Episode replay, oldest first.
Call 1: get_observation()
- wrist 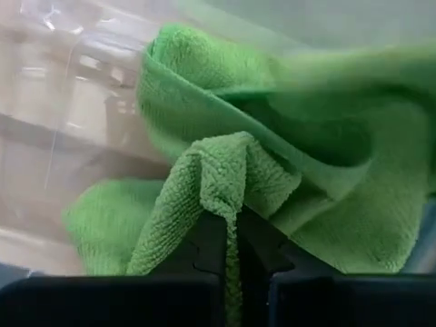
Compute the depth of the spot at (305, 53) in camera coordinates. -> 158 mm
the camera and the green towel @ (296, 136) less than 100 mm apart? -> no
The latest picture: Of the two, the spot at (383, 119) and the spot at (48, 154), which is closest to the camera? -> the spot at (383, 119)
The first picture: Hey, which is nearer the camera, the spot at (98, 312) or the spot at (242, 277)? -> the spot at (98, 312)
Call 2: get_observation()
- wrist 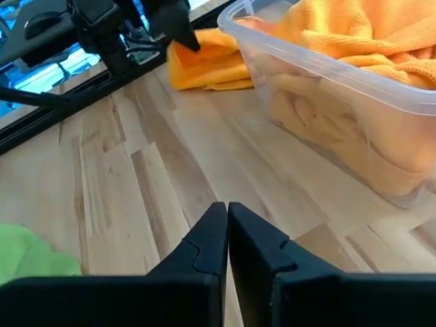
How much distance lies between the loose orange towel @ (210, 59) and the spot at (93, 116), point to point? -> 260 mm
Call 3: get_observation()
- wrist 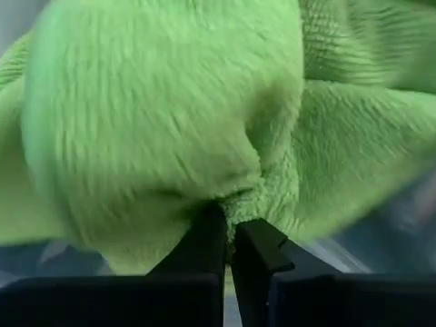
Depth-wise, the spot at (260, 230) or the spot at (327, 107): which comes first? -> the spot at (260, 230)
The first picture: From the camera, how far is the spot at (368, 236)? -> 136 mm
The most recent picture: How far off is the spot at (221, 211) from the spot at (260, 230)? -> 16 mm
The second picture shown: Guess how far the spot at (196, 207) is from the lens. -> 354 mm
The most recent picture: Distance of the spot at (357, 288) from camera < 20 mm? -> no
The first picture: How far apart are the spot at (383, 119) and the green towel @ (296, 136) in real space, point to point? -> 36 mm
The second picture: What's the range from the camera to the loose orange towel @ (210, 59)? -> 489 mm
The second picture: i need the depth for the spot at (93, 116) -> 572 mm
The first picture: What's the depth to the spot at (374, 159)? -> 132 mm
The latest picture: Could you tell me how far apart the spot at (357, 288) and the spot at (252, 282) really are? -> 40 mm
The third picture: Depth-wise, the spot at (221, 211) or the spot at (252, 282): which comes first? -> the spot at (252, 282)
